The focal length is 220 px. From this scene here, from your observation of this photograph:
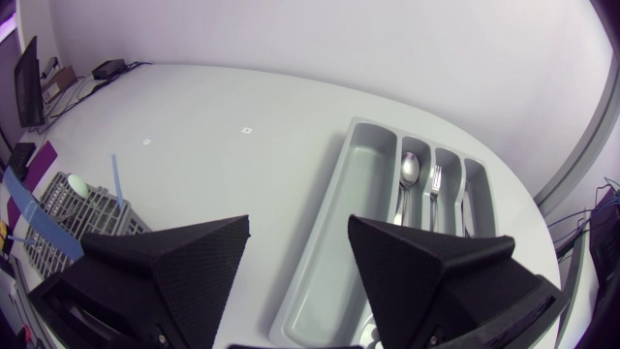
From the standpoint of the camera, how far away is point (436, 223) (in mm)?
291

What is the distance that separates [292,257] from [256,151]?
0.656 ft

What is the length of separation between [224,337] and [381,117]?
0.505m

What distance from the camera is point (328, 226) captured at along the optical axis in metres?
0.292

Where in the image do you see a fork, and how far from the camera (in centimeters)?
(435,179), 33.7 centimeters

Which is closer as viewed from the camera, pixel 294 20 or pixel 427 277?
pixel 427 277

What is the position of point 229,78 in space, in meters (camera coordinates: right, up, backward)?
(-0.211, 0.251, -0.589)

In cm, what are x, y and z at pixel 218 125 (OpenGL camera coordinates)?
(-17.5, 8.0, -43.8)

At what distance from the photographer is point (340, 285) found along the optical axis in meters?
0.238

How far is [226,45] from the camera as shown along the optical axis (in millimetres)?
600

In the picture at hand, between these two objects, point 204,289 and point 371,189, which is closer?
point 204,289

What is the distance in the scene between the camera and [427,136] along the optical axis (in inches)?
17.52

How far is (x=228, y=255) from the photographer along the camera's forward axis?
85 mm

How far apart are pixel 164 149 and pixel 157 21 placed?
2.028 feet

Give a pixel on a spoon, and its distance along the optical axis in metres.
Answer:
(409,170), 0.342 metres

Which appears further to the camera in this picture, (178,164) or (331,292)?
(178,164)

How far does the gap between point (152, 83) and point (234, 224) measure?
754 mm

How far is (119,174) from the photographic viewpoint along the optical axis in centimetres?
33.3

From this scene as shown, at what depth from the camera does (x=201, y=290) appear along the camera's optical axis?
62mm
